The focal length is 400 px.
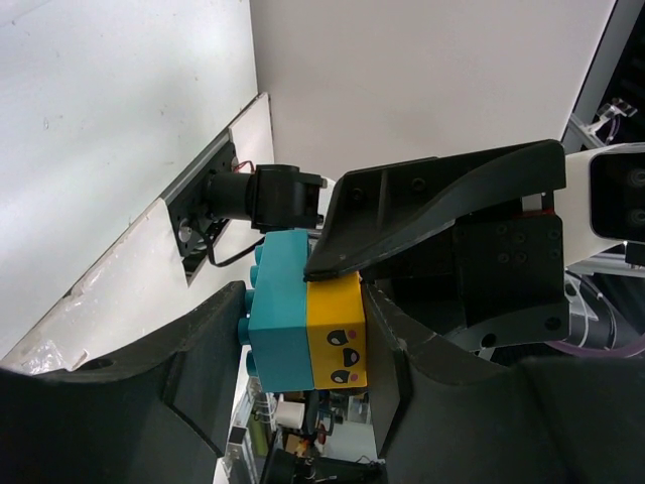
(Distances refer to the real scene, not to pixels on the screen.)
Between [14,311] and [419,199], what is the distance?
0.877 feet

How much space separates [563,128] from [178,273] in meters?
0.654

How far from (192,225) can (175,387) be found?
1.426 ft

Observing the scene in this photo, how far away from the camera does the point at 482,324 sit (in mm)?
185

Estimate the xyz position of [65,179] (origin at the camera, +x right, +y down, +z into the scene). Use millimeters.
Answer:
(-191, -50, 287)

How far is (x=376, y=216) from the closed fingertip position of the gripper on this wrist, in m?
0.047

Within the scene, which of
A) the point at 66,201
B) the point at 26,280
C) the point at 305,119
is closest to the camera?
the point at 26,280

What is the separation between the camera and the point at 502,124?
0.678 m

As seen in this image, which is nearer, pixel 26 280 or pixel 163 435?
pixel 163 435

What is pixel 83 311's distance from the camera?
1.036 ft

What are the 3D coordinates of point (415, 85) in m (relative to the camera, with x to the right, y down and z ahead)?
(0.155, -0.277, 0.669)

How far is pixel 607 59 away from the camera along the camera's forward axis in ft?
8.534

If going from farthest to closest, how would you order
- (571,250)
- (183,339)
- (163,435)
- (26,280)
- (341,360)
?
(26,280) > (571,250) > (341,360) > (183,339) > (163,435)

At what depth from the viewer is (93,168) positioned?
31.4 centimetres

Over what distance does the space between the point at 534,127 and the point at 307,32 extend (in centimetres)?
41.7

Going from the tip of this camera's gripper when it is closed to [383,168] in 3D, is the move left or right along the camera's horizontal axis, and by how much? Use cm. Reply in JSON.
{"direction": "right", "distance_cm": 3.5}

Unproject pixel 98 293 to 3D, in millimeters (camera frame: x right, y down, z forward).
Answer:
(-193, 39, 333)

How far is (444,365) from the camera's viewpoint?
0.071 metres

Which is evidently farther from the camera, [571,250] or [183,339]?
[571,250]

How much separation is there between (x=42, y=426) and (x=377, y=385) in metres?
0.081

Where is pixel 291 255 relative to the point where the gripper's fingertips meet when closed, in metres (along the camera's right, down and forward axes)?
(-0.007, -0.013, 0.009)

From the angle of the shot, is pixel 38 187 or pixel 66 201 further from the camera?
pixel 66 201

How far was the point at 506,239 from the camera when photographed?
0.190 meters

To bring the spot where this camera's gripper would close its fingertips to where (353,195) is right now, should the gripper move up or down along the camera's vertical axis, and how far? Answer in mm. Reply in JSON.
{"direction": "up", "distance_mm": 43}

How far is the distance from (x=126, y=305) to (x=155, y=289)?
2.00 inches

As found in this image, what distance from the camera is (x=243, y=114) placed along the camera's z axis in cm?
62.0

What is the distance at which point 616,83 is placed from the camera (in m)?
2.670
